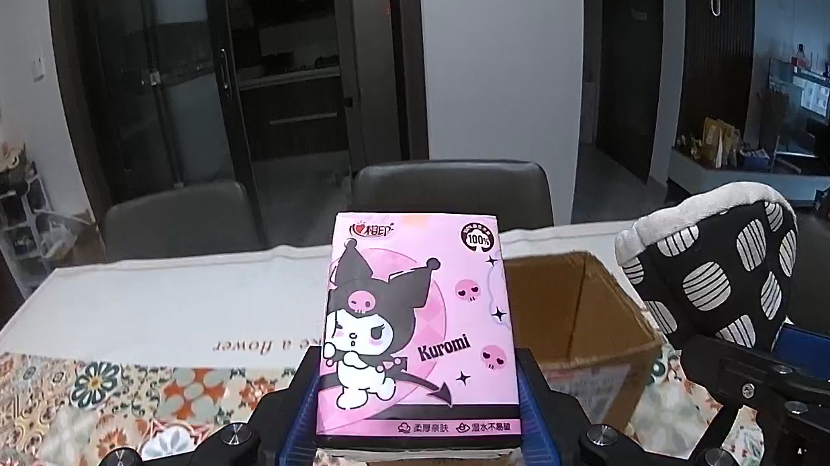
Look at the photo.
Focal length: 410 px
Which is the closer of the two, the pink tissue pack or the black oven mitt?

The pink tissue pack.

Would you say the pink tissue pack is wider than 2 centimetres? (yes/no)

Yes.

